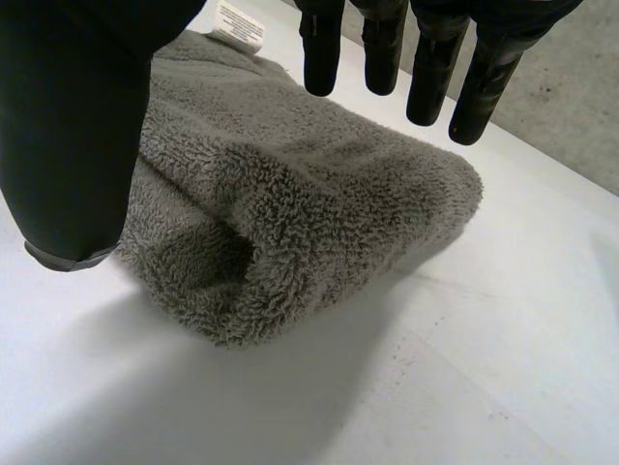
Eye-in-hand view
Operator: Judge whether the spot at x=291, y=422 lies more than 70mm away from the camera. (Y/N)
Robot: Y
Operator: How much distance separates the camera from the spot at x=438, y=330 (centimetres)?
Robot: 19.2
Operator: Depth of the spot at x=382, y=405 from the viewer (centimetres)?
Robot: 15.0
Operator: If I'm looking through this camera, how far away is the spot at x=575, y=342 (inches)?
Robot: 9.0
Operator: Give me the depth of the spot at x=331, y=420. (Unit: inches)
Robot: 5.4
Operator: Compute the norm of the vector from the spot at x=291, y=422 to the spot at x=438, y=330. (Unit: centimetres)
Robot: 9.5
